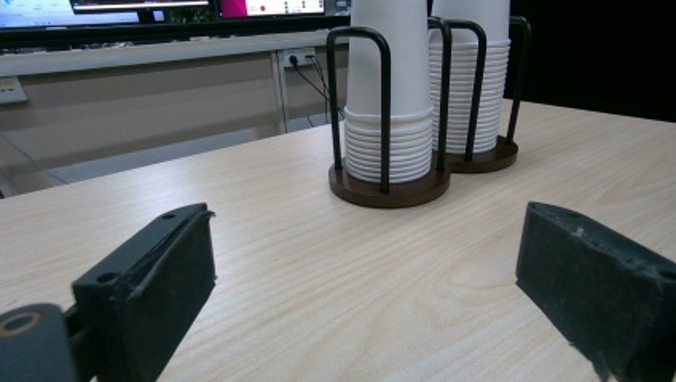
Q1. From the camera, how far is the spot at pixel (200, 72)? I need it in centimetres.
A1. 148.7

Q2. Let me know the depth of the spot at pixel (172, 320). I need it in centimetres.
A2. 7.2

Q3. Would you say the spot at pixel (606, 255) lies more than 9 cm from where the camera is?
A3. no

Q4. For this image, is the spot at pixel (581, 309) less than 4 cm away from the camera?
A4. no

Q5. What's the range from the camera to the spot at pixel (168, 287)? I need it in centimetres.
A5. 7.0

